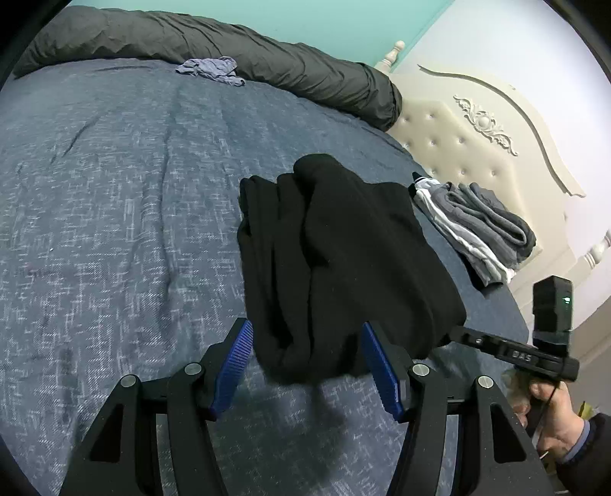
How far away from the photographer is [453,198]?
0.515 metres

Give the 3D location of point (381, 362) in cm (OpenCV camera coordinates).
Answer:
(3.0, 4.1, 8.0)

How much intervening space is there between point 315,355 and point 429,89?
122.6 centimetres

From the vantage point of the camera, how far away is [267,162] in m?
0.335

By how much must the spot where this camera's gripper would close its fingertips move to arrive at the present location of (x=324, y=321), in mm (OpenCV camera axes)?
(12, 5, 8)

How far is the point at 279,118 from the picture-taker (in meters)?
0.501

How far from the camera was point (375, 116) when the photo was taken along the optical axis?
0.886 meters

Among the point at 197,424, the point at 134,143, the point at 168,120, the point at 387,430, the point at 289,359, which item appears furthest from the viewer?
the point at 168,120

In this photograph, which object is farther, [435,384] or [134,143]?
[134,143]

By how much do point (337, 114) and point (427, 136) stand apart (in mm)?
422

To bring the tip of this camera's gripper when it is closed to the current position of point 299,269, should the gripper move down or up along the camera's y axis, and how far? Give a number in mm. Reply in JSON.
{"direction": "up", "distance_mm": 26}

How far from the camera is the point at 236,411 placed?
126 millimetres

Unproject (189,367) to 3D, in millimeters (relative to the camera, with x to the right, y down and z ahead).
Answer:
(-42, 40, 70)

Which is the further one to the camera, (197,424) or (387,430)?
(387,430)

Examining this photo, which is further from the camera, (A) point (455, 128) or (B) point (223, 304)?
(A) point (455, 128)

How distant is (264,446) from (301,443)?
1.11 inches

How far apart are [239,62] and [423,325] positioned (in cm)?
86.5

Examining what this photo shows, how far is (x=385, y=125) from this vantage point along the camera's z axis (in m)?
0.942

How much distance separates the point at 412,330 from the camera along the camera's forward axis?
0.158 m

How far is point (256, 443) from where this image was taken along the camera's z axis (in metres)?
0.116

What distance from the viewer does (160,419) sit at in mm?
96

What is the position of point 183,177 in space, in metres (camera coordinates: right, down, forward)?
(-0.137, -0.090, 0.225)

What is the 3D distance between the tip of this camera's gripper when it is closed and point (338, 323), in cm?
2.3

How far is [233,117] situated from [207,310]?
39.0cm

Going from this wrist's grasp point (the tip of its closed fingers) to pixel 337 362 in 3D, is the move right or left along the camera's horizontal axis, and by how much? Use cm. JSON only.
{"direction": "right", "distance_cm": 2.0}

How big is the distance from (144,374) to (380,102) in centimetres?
114.8

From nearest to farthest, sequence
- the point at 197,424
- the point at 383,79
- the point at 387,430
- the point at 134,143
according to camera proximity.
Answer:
the point at 197,424 < the point at 387,430 < the point at 134,143 < the point at 383,79
